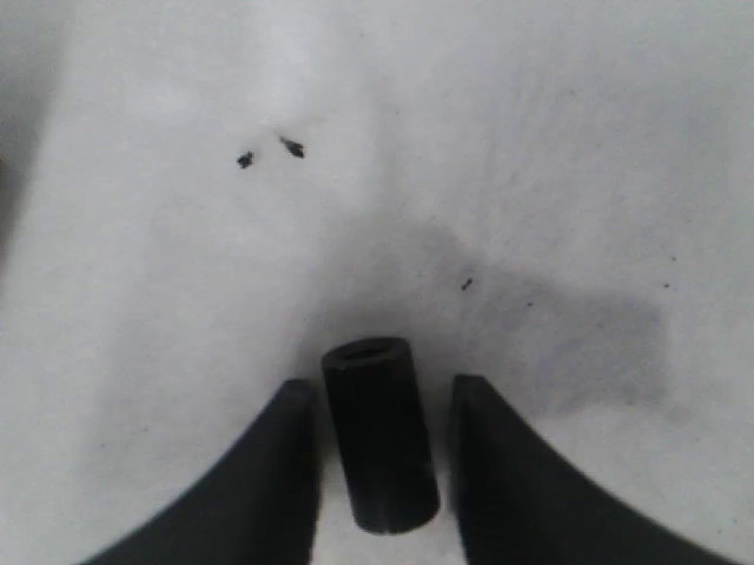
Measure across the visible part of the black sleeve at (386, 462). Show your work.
Physical size ≈ 3.6 cm
Edge pixels: (362, 339), (401, 533)
Size in the image = sqrt((401 - 362)^2 + (533 - 339)^2) = 198 px
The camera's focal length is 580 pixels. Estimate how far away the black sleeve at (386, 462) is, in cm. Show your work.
Distance = focal length * physical size / size in the image = 580 * 3.6 / 198 = 10.5 cm
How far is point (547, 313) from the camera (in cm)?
12.6
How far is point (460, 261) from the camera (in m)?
0.12
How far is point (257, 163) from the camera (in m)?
0.12
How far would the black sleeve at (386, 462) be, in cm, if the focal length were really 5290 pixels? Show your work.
Distance = focal length * physical size / size in the image = 5290 * 3.6 / 198 = 96.2 cm
